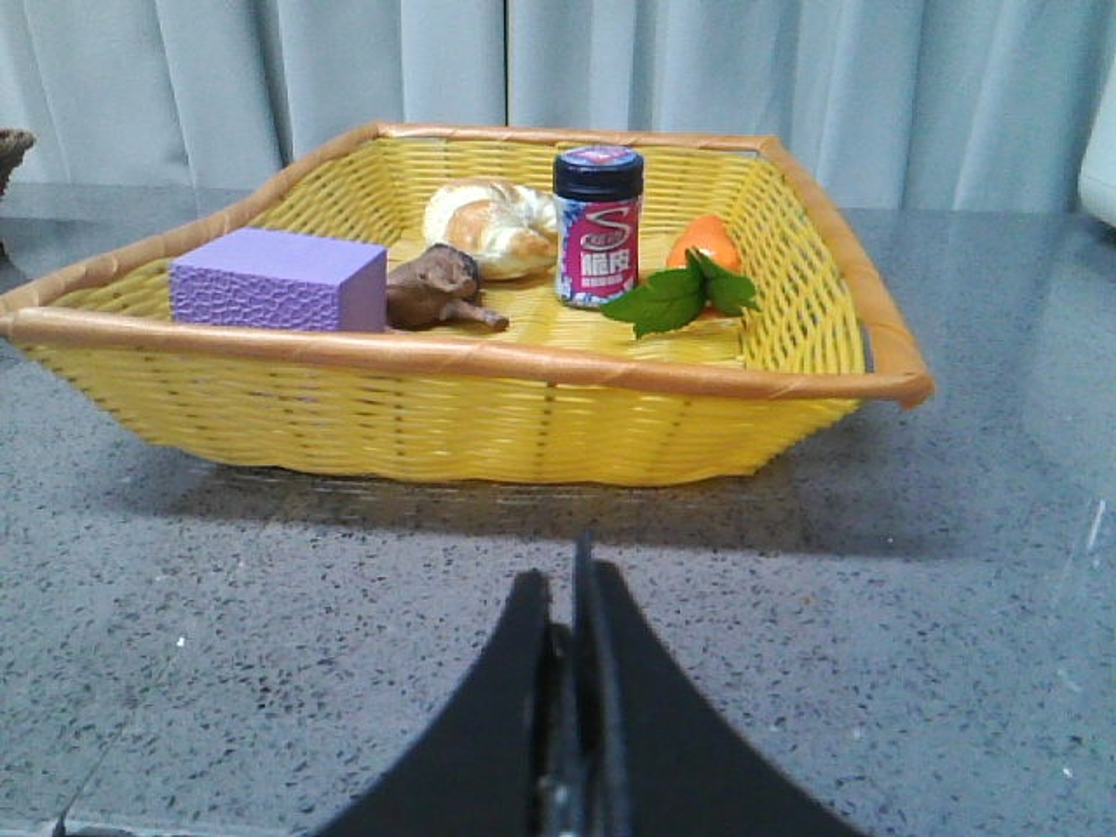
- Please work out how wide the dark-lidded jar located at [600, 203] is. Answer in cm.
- about 4.3 cm
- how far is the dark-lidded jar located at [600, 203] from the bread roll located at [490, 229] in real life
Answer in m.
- about 0.072 m
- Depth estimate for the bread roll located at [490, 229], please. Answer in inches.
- about 18.9 in
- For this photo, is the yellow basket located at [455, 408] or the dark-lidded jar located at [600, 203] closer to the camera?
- the yellow basket
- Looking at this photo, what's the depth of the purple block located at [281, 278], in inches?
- about 11.7 in
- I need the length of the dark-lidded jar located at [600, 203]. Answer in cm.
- about 8.4 cm
